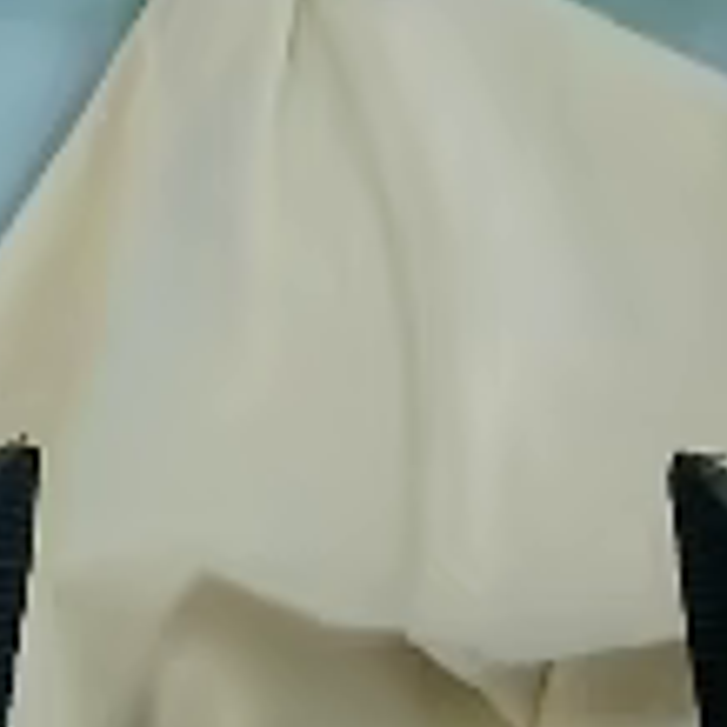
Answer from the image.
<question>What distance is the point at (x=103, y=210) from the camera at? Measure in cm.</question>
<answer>roughly 25.2 cm</answer>
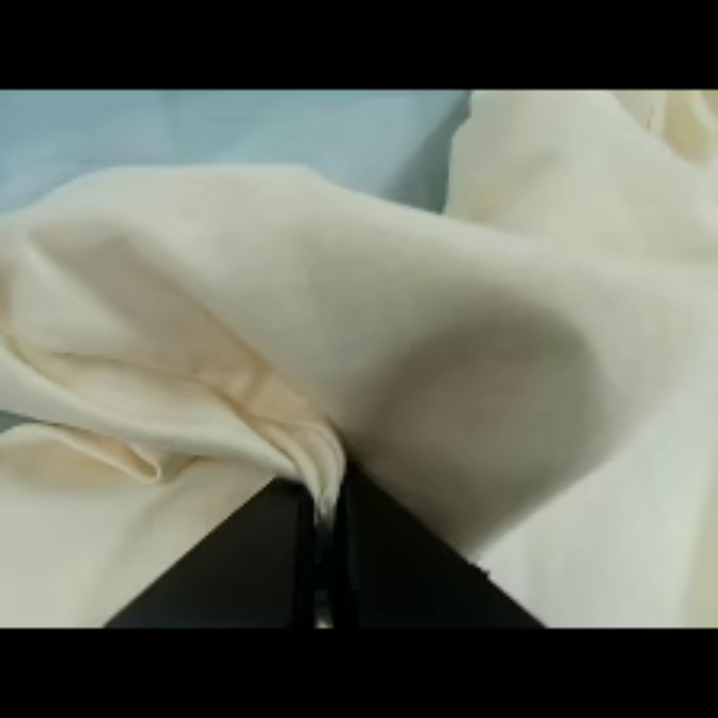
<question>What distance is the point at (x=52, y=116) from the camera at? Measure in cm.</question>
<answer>roughly 16.6 cm</answer>
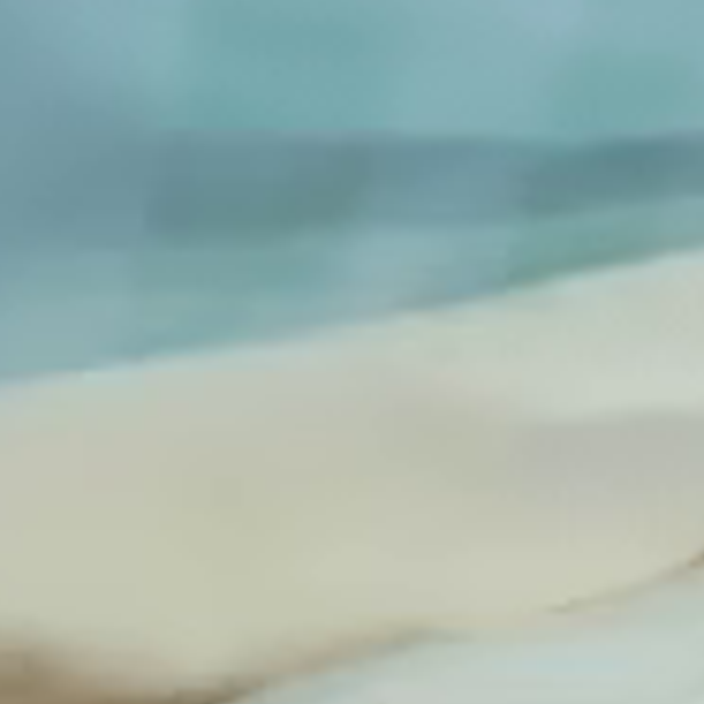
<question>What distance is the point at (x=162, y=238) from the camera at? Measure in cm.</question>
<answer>roughly 24.1 cm</answer>
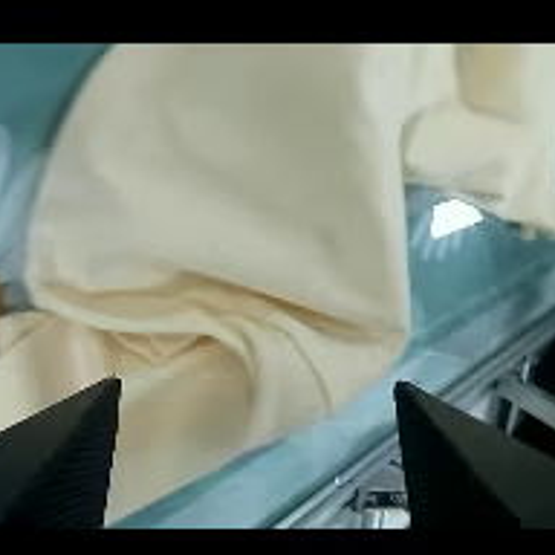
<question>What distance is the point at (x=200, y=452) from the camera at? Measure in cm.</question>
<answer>roughly 29.2 cm</answer>
